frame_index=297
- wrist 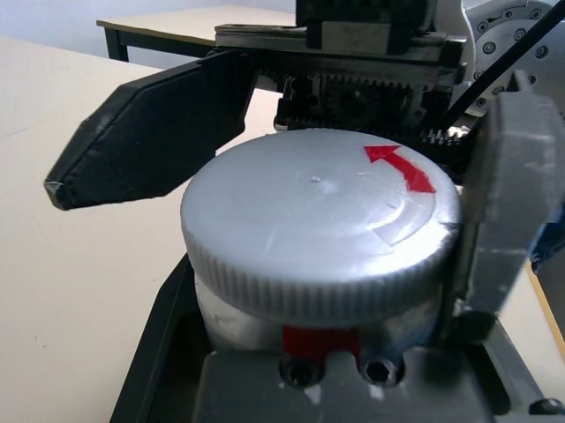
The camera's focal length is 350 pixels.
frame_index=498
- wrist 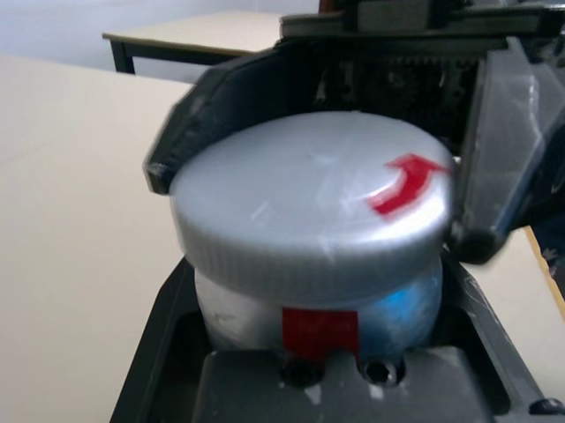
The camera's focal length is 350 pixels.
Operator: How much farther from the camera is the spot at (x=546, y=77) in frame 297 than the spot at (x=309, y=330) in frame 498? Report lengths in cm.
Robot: 10.6 centimetres.
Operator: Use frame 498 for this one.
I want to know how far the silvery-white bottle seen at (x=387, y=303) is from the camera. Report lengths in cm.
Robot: 6.4 centimetres.
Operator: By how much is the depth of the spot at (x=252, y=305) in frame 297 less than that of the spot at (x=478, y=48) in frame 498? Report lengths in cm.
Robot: 4.8 centimetres.
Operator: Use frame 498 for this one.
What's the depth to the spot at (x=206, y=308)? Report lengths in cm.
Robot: 7.5 centimetres.
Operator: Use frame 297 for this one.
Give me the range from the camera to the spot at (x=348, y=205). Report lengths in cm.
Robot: 7.1 centimetres.
